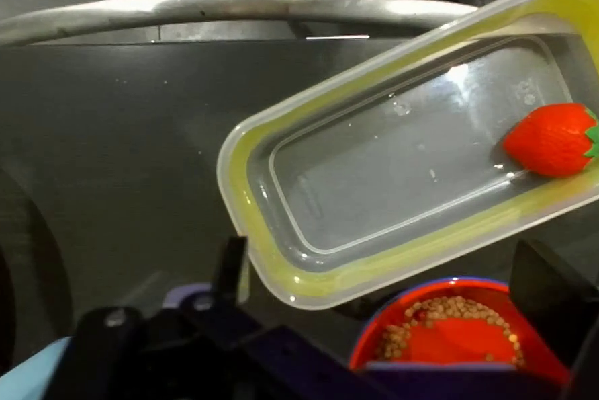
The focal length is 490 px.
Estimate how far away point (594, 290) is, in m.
0.13
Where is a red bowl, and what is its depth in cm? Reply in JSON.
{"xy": [444, 346], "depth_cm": 32.6}
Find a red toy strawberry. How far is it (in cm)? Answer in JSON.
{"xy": [555, 139], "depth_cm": 27.3}
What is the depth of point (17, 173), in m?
0.34
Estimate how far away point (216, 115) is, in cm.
32.8
